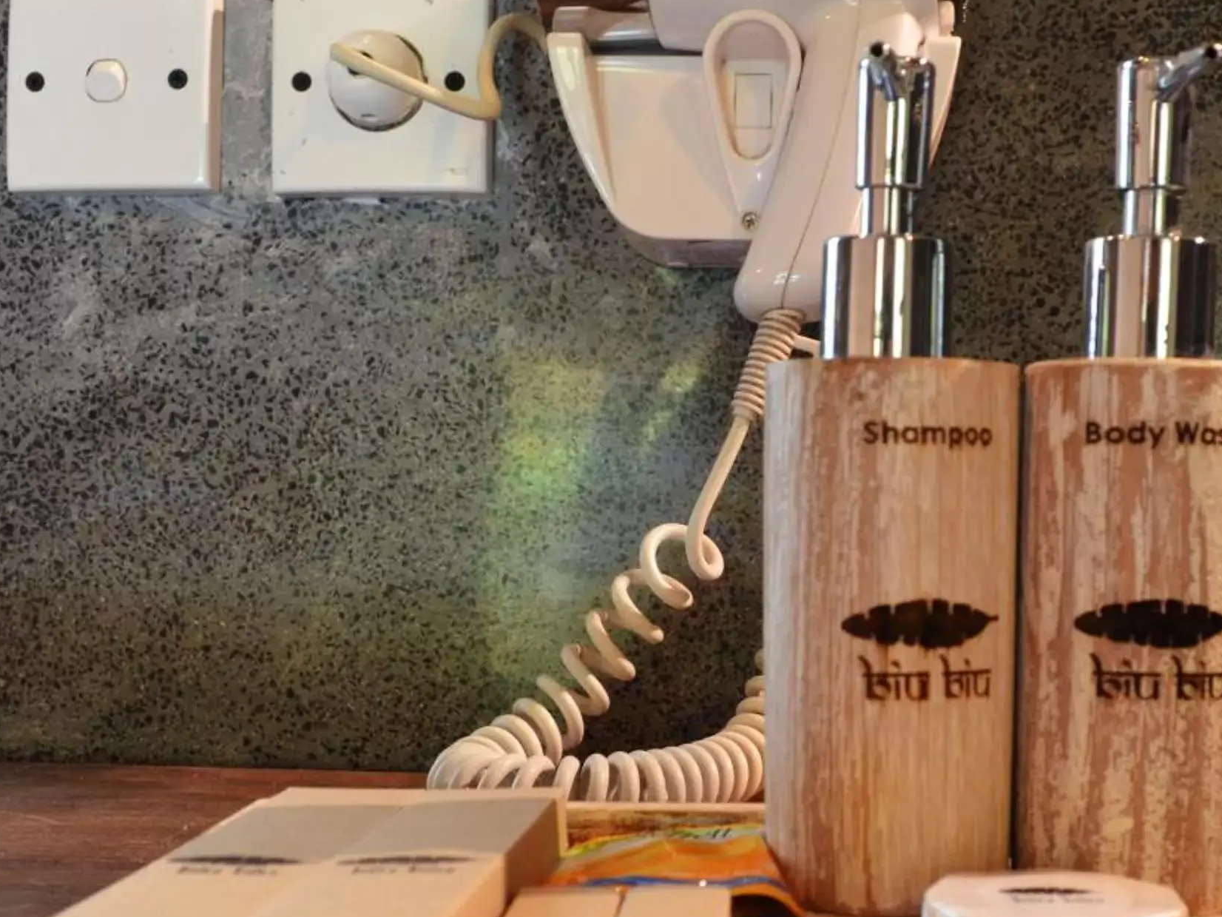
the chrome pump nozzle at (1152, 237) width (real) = 3.3 centimetres
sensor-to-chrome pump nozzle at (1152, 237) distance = 62.4 centimetres
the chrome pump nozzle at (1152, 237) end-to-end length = 8.4 centimetres
